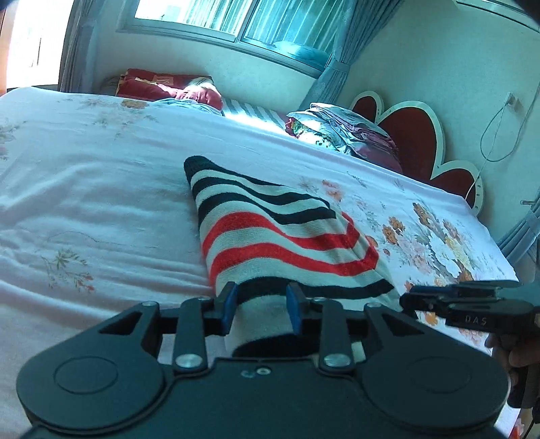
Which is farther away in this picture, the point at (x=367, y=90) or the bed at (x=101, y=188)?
point at (x=367, y=90)
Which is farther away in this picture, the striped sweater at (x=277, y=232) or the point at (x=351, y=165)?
point at (x=351, y=165)
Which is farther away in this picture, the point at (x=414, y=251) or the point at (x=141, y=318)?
point at (x=414, y=251)
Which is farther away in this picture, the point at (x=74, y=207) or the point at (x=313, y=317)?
point at (x=74, y=207)
